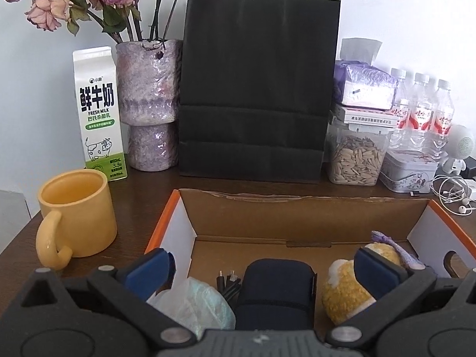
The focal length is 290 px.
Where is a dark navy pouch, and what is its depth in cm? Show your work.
Pixel: (277, 294)
Endpoints: (238, 294), (315, 294)
Apparent size = 315 - 238 = 77 px
Actual size ≈ 6.9 cm
Depth = focal length × actual size / apparent size = 290 × 6.9 / 77 = 26.0 cm
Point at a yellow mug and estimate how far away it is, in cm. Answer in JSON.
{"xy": [76, 214], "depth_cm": 26.7}
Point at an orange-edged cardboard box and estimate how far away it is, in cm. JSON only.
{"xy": [302, 218], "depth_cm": 34.0}
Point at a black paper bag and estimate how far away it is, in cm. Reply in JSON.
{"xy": [256, 85], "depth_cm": 45.5}
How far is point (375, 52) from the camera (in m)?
0.413
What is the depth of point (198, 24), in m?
0.412
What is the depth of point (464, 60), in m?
0.522
